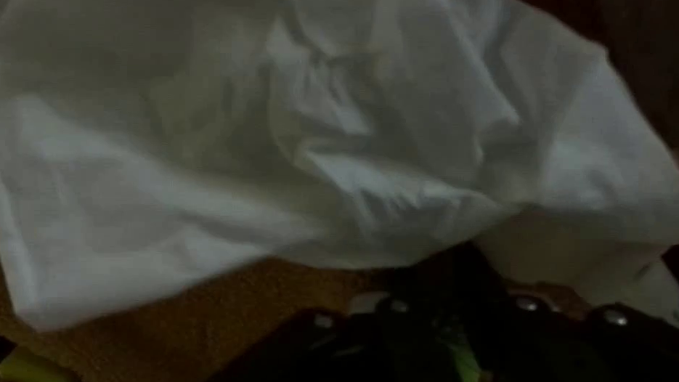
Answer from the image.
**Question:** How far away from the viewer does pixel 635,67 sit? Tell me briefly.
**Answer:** About 15 cm from the camera.

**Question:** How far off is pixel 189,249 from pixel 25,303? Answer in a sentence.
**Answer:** That's roughly 4 cm.

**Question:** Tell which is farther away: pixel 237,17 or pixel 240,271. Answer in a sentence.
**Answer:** Pixel 240,271 is the farther one.

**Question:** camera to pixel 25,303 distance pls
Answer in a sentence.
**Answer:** That's 12 cm.

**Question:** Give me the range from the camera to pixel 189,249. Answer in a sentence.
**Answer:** The camera is 13 cm from pixel 189,249.

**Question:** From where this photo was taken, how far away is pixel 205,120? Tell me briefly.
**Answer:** Roughly 13 cm.

